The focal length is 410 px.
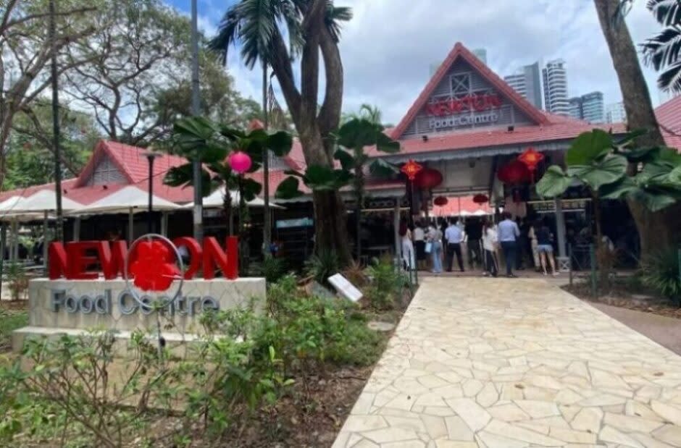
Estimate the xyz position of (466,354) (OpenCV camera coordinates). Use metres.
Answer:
(1.51, 1.57, 4.92)

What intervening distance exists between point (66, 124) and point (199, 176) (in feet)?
50.4

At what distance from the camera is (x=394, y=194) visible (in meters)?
12.5

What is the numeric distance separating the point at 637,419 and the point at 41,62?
15.0m

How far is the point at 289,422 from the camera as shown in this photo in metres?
3.39

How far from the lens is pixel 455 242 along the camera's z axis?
1188 cm

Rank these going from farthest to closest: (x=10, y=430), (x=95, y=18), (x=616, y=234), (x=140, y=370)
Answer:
(x=95, y=18) → (x=616, y=234) → (x=140, y=370) → (x=10, y=430)

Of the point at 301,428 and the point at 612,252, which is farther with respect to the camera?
the point at 612,252

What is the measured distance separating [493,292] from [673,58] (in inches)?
323

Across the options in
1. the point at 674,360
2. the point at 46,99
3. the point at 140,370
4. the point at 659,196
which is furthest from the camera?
the point at 46,99

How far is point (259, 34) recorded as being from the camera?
28.0 feet

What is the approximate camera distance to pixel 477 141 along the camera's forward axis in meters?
12.3

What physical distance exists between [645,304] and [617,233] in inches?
239

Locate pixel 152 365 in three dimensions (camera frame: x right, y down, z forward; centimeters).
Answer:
(-135, 102, 295)

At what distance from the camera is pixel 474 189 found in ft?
59.0

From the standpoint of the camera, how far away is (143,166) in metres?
18.9

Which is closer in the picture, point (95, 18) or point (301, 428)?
point (301, 428)

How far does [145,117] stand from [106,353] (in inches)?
984

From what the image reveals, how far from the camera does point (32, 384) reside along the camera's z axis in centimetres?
245

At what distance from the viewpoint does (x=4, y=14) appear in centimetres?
935

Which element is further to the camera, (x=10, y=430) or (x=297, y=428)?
(x=297, y=428)

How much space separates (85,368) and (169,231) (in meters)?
15.7

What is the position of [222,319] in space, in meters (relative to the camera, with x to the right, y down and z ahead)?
(-0.97, 0.78, 3.37)
